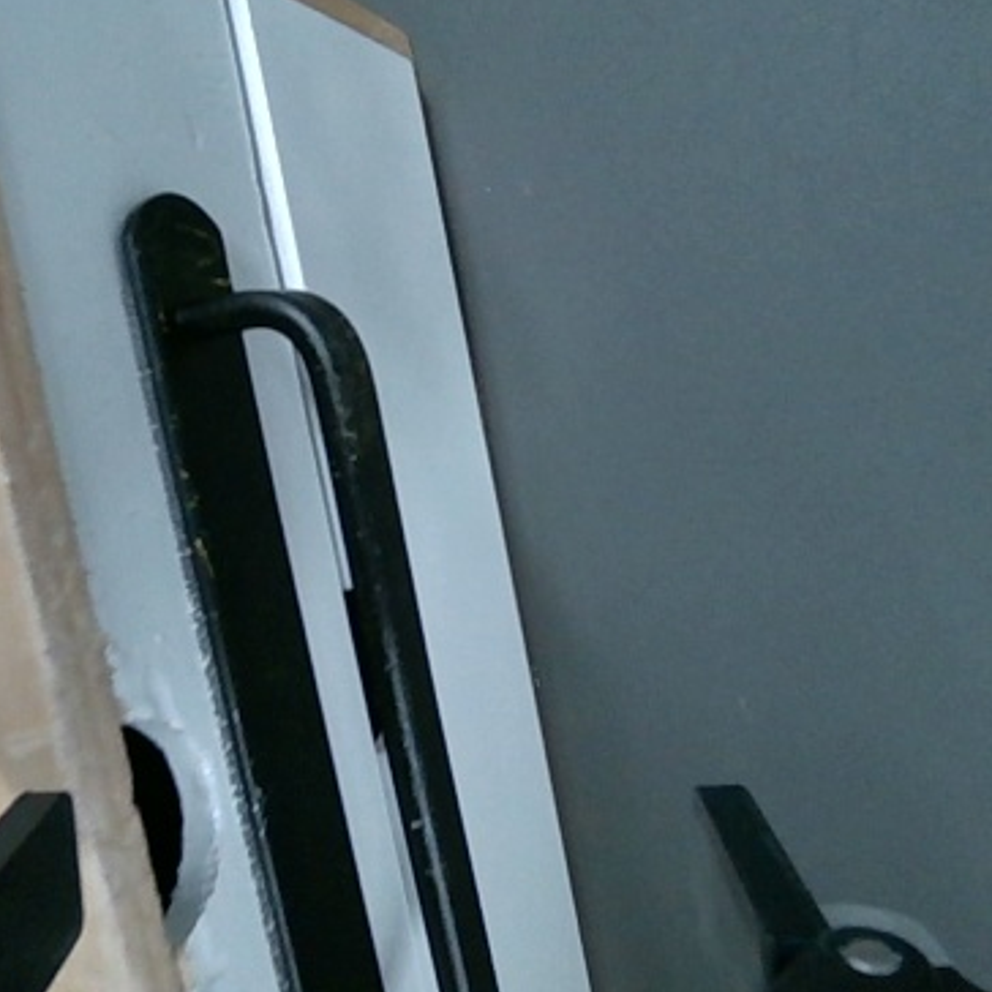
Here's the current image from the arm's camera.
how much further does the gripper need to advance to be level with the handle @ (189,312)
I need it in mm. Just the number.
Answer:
37
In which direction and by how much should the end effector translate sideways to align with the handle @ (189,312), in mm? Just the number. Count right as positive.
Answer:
-38
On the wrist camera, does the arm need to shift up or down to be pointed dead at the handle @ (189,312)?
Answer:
up
